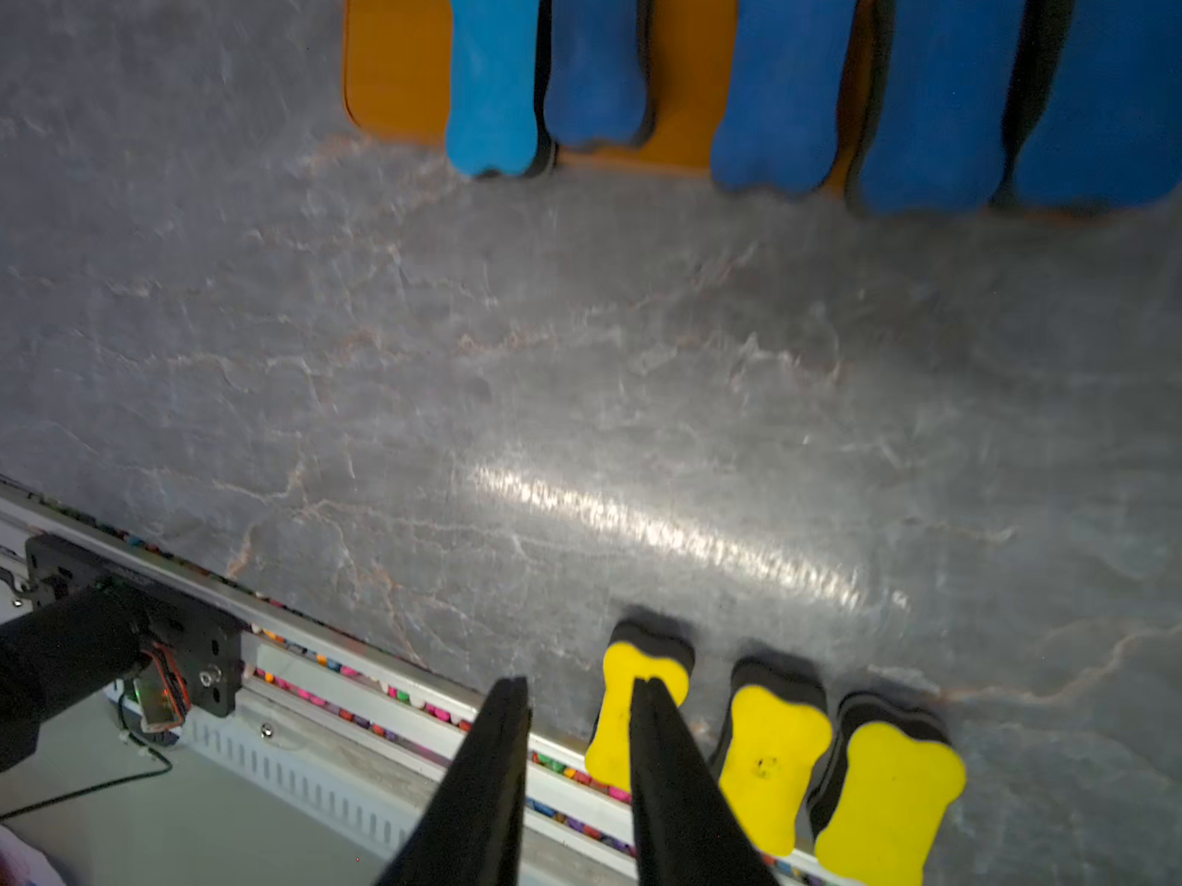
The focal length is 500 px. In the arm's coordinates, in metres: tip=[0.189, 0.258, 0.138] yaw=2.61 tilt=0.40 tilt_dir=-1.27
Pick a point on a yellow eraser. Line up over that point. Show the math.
Yellow eraser: pixel (641, 657)
Going straight down, the gripper lands at: (668, 491)
Offset right in the image ≈ -0.006 m
Offset up in the image ≈ -0.064 m
Image right, in the arm's axes = (cos(yaw), sin(yaw)) = (cos(2.61), sin(2.61)) = (-0.862, 0.507)
Image up, in the arm's axes = (-sin(yaw), cos(yaw)) = (-0.507, -0.862)
Move = offset right × image right + offset up × image up = -0.006 × (-0.862, 0.507) + (-0.064) × (-0.507, -0.862) = (0.038, 0.052) m
New position = tip + move = (0.189, 0.258) + (0.038, 0.052) = (0.227, 0.310) m
Distance to move = √(0.038² + 0.052²) = 0.064 m
Lined up before moving (within 0.02 m)? 0.064 ≥ 0.02, so no
